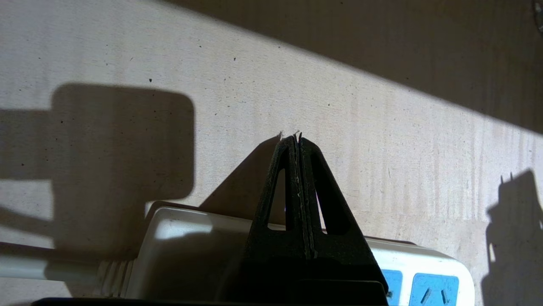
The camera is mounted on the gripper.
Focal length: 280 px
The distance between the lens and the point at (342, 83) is 15.1 cm.
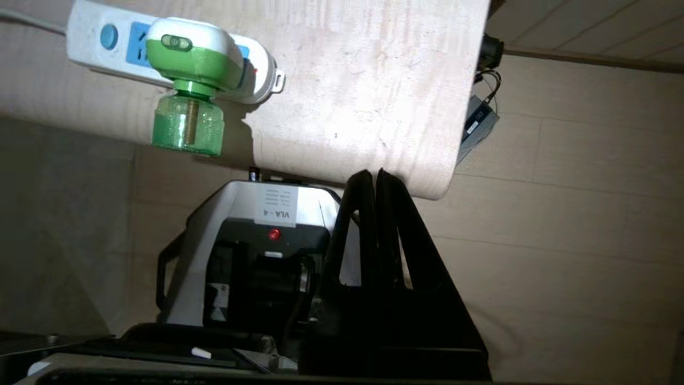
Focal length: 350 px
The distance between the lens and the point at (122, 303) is 108.5 cm.
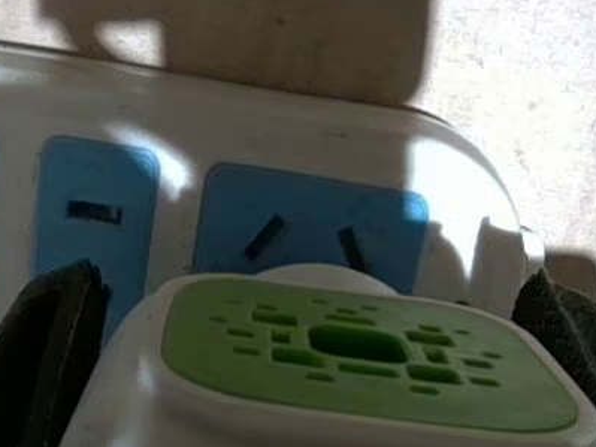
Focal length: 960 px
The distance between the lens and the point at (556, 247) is 15.3 cm.
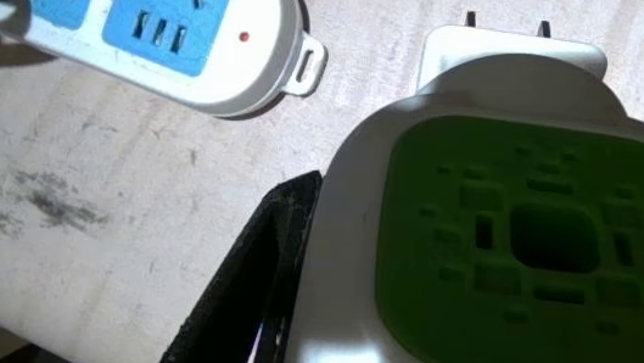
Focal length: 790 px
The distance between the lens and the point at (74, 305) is 29.1 cm.
